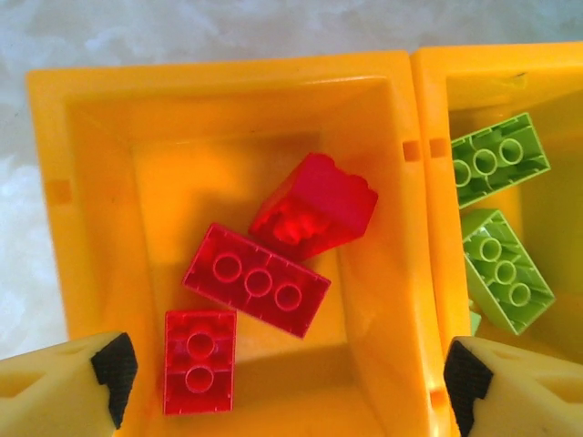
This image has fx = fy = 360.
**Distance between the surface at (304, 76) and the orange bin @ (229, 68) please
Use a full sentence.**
Between the surface at (304, 76) and the orange bin @ (229, 68), the distance is 2.4cm.

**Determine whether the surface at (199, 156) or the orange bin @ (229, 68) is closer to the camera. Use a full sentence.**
Between the surface at (199, 156) and the orange bin @ (229, 68), the one more in the foreground is the orange bin @ (229, 68).

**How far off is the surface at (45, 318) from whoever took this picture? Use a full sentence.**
The photo places the surface at (45, 318) at a depth of 17.4cm.

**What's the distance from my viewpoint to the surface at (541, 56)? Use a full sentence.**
Relative to the camera, the surface at (541, 56) sits at a depth of 13.1cm.

